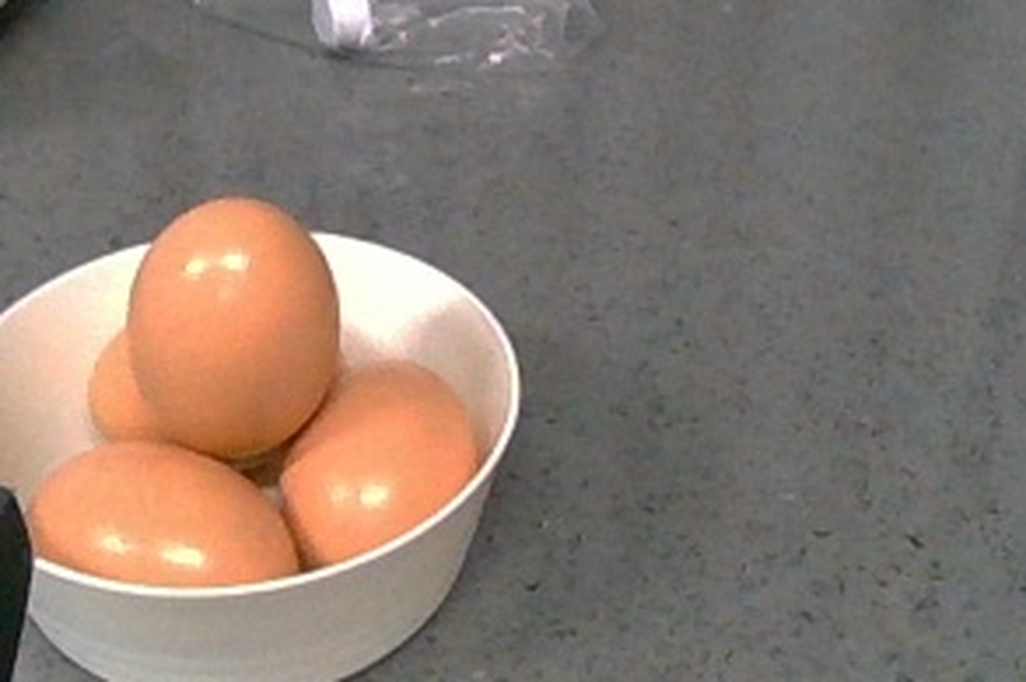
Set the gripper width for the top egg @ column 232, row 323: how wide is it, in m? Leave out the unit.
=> 0.043
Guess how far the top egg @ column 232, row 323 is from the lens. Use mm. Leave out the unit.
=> 269
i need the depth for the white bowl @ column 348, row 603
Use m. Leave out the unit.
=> 0.253
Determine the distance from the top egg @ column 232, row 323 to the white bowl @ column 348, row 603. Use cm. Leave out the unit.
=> 5.7
